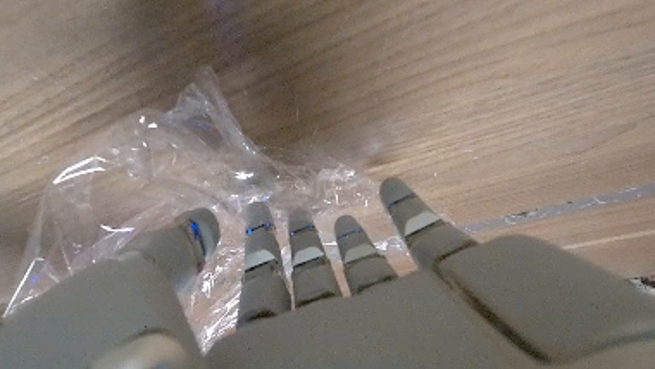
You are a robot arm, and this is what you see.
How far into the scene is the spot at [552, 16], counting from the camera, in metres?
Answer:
The spot at [552, 16] sits about 0.158 m away.
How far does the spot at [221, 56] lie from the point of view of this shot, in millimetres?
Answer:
Approximately 141 mm.
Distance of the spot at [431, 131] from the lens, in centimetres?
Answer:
Its depth is about 20.5 cm.
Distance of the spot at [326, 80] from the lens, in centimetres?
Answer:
Roughly 16.2 cm from the viewpoint.
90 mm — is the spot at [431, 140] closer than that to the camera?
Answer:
No.
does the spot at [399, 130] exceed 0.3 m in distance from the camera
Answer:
No.
